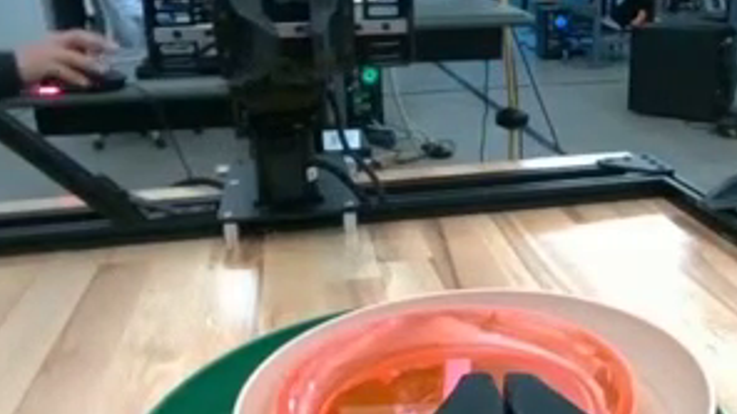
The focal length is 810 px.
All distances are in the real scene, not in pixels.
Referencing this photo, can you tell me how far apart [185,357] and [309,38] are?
0.226 metres

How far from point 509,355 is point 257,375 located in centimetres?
11.9

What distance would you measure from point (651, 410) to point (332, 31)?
1.077ft

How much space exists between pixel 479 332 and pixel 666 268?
0.899 ft

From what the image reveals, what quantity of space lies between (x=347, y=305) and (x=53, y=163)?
31.1 centimetres

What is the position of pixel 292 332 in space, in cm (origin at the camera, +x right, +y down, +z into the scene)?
(-3.9, 6.7, 42.8)

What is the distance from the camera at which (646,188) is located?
0.779m

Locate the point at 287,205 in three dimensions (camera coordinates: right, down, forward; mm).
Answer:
(-72, 0, 747)

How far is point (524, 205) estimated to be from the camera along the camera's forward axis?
770 mm

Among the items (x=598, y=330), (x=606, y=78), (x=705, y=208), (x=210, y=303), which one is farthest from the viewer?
(x=606, y=78)

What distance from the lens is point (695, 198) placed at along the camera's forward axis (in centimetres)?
72.4

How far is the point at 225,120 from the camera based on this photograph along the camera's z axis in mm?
1197

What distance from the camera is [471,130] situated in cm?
439.3

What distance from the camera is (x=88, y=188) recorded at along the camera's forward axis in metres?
0.733

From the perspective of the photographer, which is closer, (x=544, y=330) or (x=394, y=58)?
(x=544, y=330)

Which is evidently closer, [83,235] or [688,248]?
[688,248]

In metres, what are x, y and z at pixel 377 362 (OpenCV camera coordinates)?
(0.005, 0.075, 0.384)

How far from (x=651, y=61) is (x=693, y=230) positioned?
4.554 metres

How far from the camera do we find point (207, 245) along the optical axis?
72.2 cm

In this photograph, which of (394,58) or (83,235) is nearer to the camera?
(394,58)

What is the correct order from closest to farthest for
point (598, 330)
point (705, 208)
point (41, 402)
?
point (598, 330)
point (41, 402)
point (705, 208)

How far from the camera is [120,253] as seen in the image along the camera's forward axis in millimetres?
721

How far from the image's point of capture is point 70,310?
0.608m
